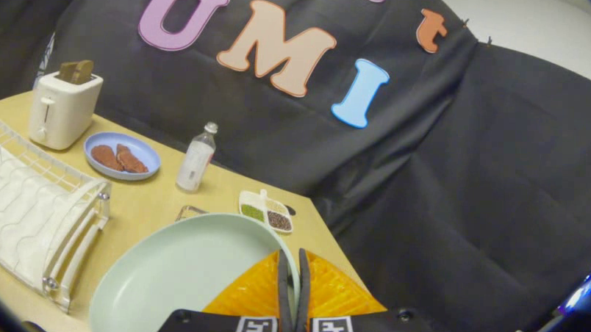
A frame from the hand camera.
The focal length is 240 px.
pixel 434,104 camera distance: 987 millimetres
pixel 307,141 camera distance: 913 millimetres
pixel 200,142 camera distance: 527 millimetres
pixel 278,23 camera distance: 695 millimetres
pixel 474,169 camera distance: 780 millimetres
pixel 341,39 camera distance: 772 millimetres
